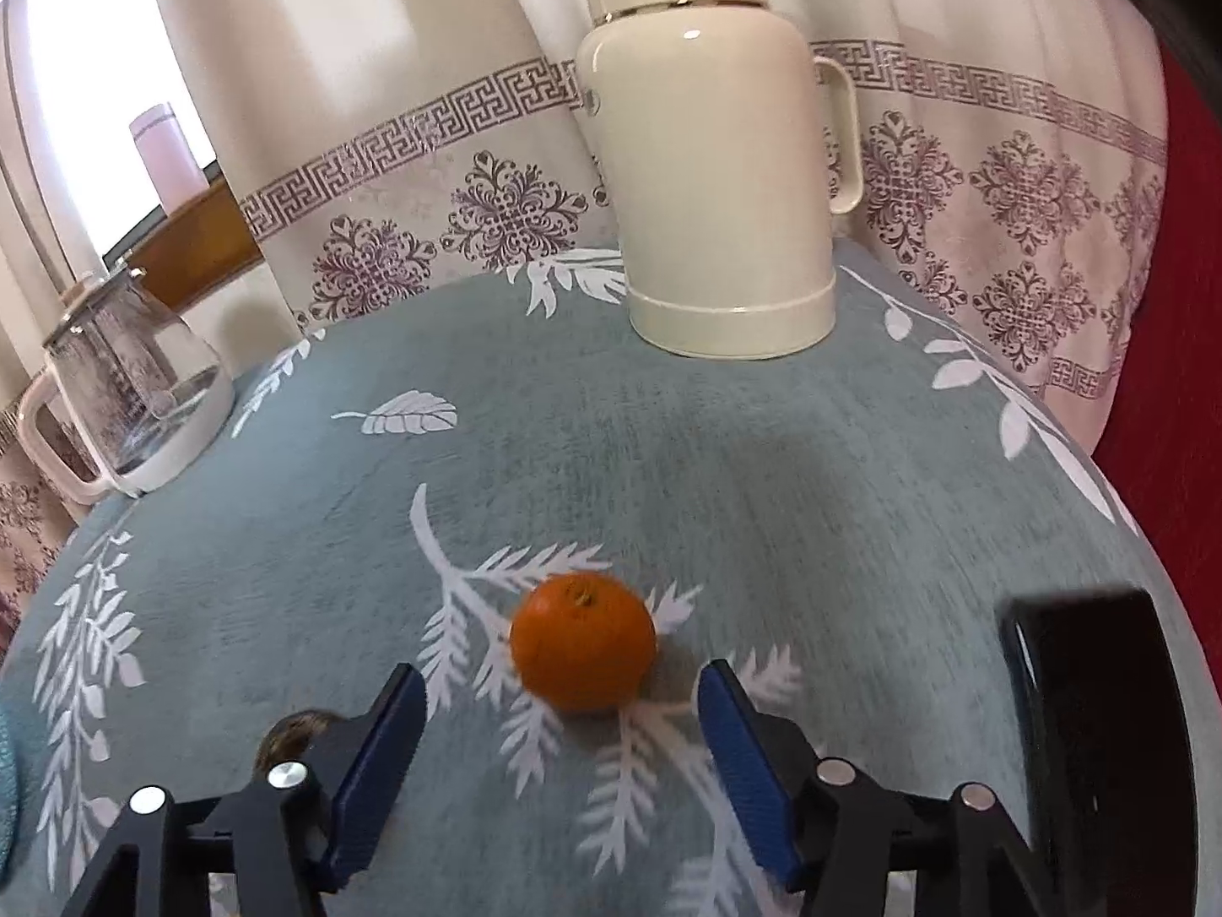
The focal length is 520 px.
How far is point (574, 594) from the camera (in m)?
0.135
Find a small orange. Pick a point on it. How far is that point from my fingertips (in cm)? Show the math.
Where the fingertips would meet: pixel (566, 679), depth ≈ 12.9 cm
Small orange: pixel (582, 636), depth ≈ 12.9 cm
Ahead = object depth - fingertip depth = 12.9 - 12.9 = 0.0 cm
Right of the fingertips ≈ 0.4 cm
Down from the fingertips ≈ -1.1 cm
Distance = √(ahead² + right² + down²) = √(0.0² + 0.4² + (-1.1)²) = 1.2 cm
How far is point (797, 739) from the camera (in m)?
0.083
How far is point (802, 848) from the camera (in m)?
0.061
